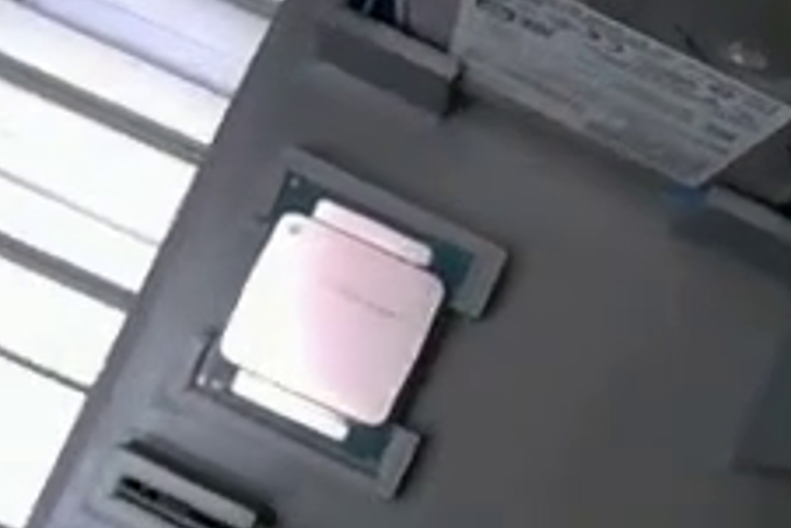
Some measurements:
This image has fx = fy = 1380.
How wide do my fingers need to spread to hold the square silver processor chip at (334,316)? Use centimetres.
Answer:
That'd be about 4.3 centimeters.
